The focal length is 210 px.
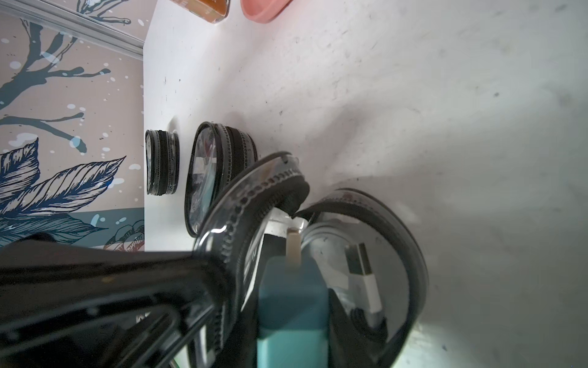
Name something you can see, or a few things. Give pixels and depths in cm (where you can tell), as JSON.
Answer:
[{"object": "lid", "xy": [245, 197], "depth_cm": 6.8}, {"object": "table", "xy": [413, 95], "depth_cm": 9.7}, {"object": "teal charger", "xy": [292, 305]}, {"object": "open oval case", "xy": [411, 242]}]

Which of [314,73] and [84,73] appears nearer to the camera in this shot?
[314,73]

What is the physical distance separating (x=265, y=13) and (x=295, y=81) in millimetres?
59

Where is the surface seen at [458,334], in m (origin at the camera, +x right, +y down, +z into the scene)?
(0.069, 0.059, 0.085)

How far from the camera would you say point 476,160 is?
8.1 cm

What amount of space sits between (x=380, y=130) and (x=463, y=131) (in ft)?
0.112

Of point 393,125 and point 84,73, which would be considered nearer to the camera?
point 393,125

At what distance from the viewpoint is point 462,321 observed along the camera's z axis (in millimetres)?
84

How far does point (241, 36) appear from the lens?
8.27 inches

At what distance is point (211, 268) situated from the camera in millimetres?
67

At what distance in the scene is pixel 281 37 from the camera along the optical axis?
164mm

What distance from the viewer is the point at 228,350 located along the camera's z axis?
6.2cm

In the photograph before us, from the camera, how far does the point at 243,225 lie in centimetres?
6.6

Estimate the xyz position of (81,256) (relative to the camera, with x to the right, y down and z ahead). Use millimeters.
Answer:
(-73, 24, 71)

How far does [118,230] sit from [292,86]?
2.164 ft

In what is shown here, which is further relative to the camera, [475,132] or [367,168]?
[367,168]

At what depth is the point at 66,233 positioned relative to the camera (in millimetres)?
501

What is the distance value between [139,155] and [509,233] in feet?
2.535
